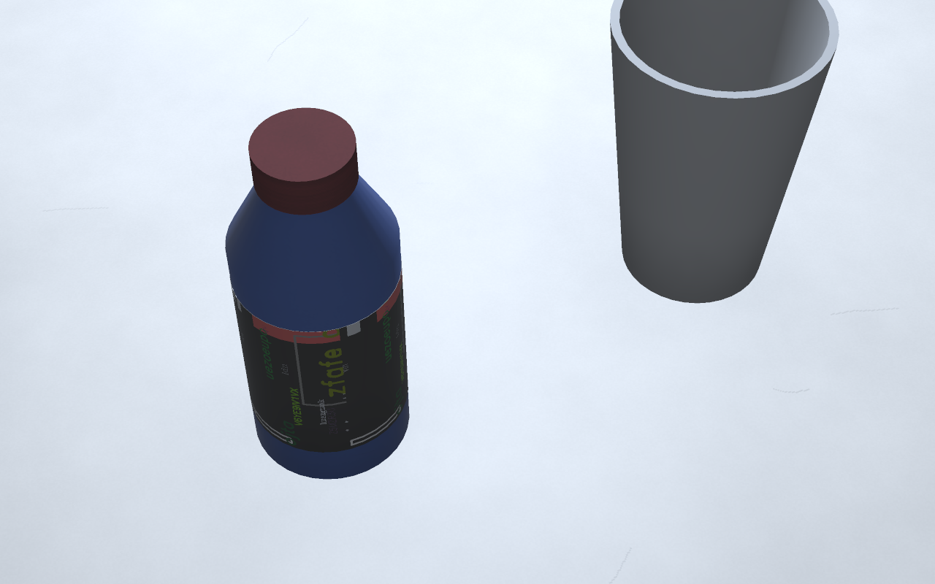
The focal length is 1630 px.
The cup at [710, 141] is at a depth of 0.510 metres.
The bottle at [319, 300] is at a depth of 0.465 metres.
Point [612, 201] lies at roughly 0.614 metres from the camera.
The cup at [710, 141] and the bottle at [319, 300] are 0.136 metres apart.
